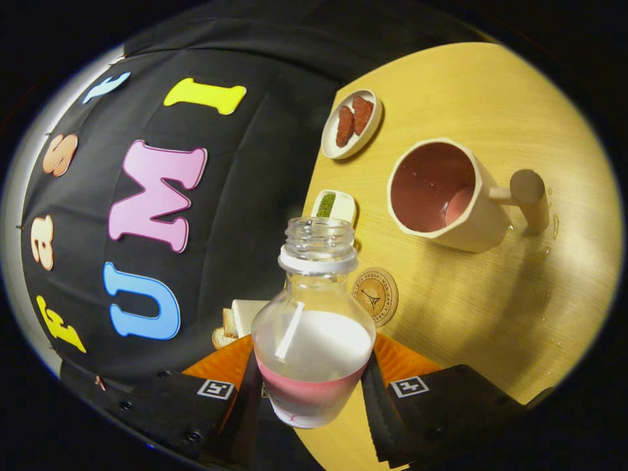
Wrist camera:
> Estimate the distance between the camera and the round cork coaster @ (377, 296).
Close to 26.5 centimeters.
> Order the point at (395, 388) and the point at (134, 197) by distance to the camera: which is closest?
The point at (395, 388) is closest.
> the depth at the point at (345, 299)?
Depth: 9.0 centimeters.
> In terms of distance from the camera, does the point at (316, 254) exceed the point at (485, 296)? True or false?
False.
